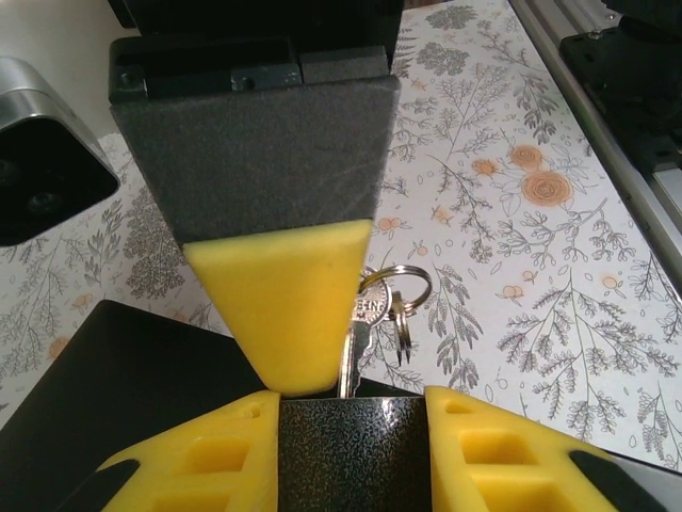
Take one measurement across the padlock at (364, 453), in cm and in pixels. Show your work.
True size ≈ 2.3 cm
Edges: (278, 453), (428, 453)
Size in the image = 428 - 278 = 150 px
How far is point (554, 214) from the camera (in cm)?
33.4
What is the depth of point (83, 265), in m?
0.398
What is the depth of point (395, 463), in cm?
6.9
